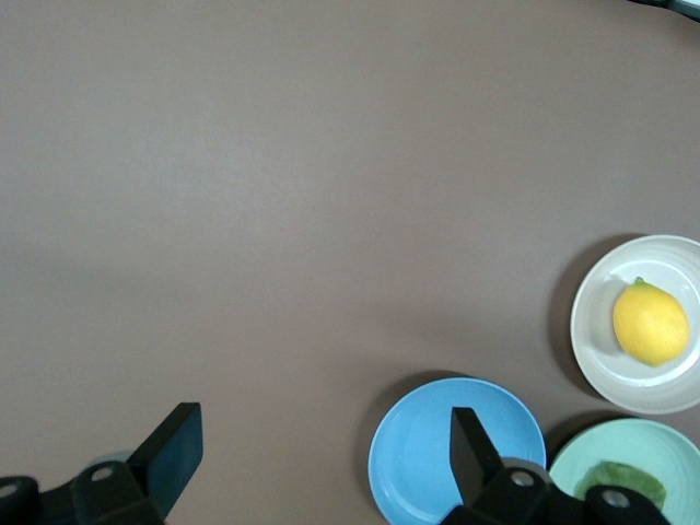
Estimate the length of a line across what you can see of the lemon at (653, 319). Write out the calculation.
Real size: about 7.5 cm
Edge pixels: (633, 356), (668, 293)
Size in the image = sqrt((668 - 633)^2 + (356 - 293)^2) = 72 px
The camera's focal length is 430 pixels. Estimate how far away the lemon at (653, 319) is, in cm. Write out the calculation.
Depth = focal length * real size / size in the image = 430 * 7.5 / 72 = 44.8 cm
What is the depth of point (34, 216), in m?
0.461
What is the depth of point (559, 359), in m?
0.488
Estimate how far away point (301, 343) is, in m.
0.477
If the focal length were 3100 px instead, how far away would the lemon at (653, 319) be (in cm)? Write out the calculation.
Depth = focal length * real size / size in the image = 3100 * 7.5 / 72 = 322.9 cm
